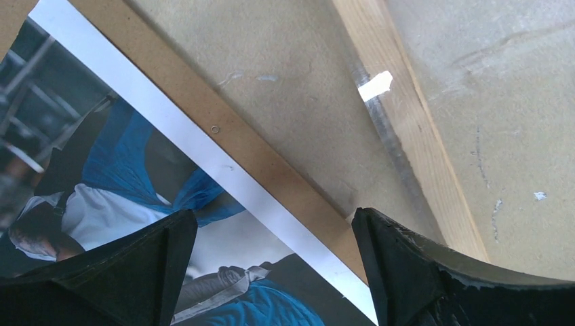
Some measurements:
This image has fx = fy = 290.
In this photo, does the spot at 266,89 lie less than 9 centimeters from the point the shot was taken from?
No
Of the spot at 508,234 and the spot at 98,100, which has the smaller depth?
spot at 98,100
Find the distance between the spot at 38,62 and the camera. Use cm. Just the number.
12.8
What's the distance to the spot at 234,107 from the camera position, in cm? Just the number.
13.9
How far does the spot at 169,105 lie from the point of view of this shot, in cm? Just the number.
13.5
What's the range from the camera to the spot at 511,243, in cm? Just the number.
16.9
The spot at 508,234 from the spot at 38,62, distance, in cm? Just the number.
25.5
